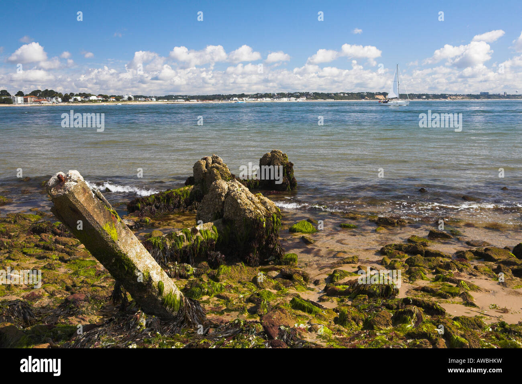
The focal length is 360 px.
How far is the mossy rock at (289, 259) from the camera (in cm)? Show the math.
Endpoints: (280, 259), (297, 259)
Real size ≈ 35.5 cm
Apparent size = 297 - 280 = 17 px
Distance from the camera = focal length * real size / apparent size = 360 * 35.5 / 17 = 751.8 cm
